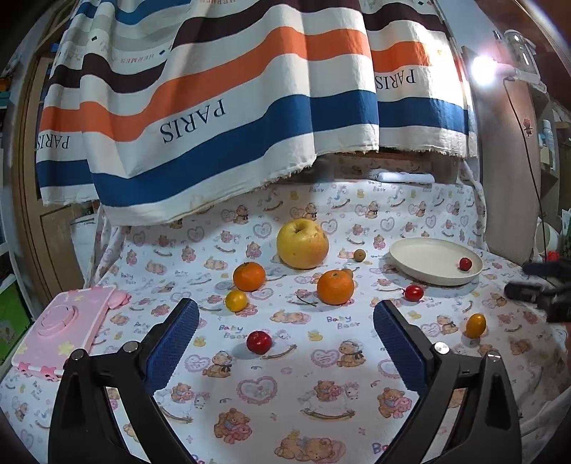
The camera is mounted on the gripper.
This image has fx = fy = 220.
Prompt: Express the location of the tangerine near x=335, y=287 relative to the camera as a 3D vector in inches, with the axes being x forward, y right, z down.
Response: (10.4, 2.6, 2.4)

